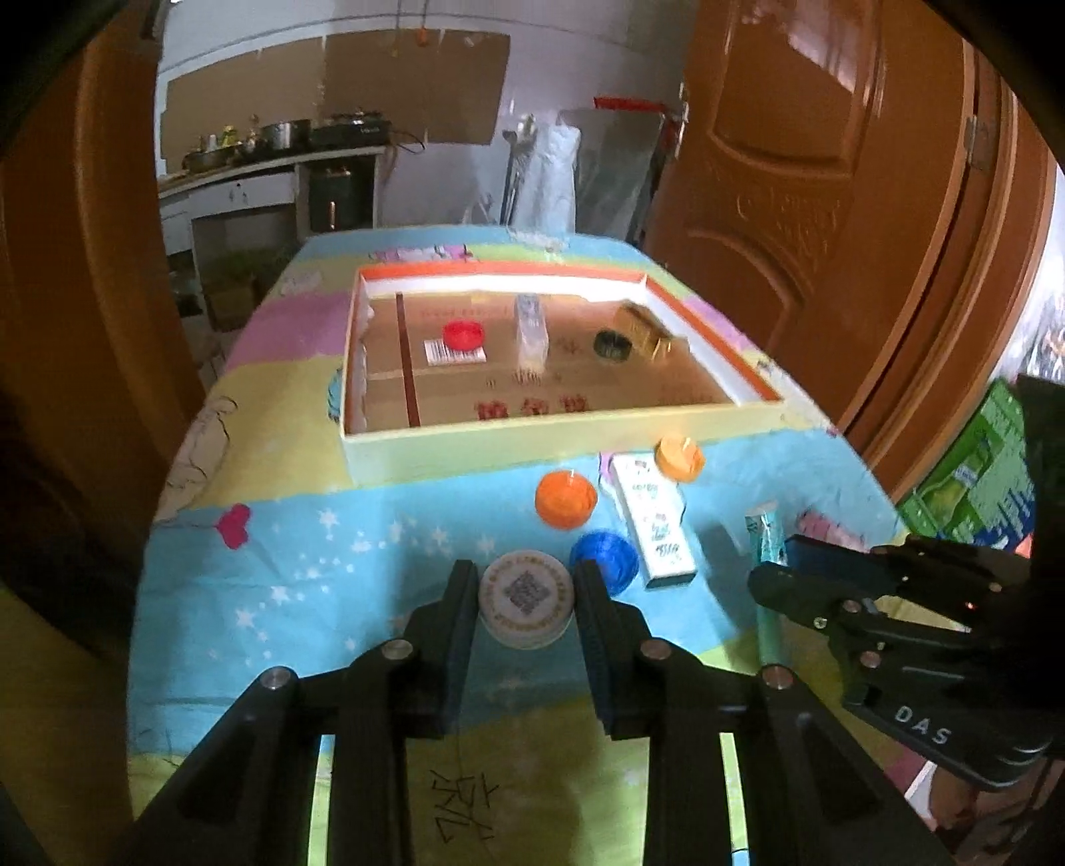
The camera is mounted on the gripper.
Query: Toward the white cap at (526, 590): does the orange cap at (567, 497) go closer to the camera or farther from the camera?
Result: closer
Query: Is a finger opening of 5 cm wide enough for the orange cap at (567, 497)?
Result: yes
